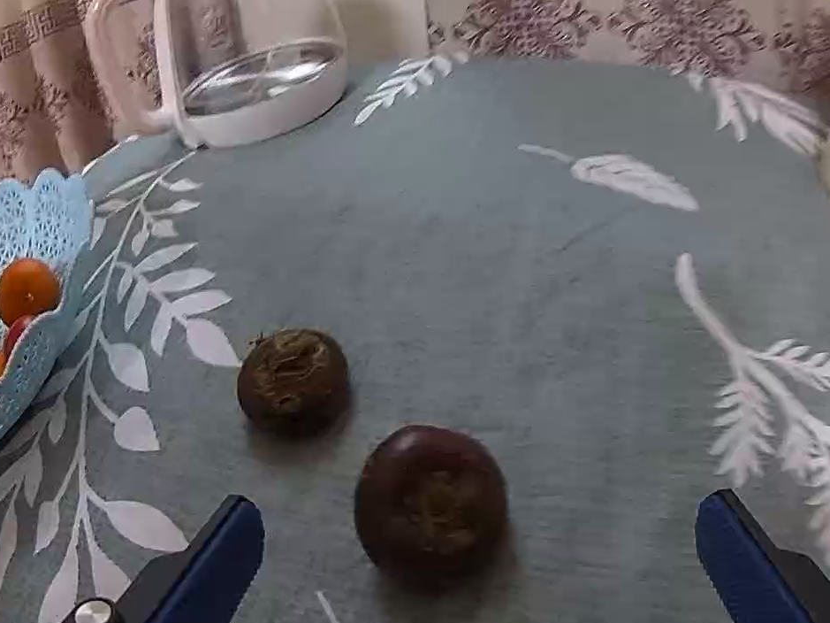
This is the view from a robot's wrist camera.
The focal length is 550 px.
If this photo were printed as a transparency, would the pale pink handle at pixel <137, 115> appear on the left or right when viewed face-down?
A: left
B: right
B

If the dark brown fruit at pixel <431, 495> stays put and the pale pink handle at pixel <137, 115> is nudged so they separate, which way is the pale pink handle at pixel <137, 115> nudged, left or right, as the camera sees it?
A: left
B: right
A

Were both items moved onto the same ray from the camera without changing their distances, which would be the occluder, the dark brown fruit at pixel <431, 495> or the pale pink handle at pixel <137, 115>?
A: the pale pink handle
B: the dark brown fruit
B

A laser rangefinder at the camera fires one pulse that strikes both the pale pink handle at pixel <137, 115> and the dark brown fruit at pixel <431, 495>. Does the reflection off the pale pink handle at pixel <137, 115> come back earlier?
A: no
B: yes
A

